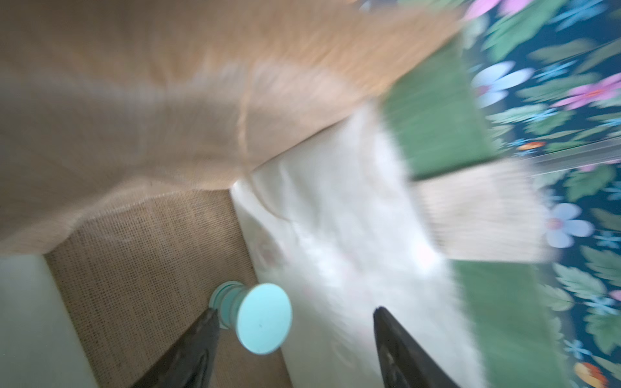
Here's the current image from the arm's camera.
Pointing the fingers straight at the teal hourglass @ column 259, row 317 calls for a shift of 1.2 in to the left and 2.2 in down.
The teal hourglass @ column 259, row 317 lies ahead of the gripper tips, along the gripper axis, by 1.6 in.
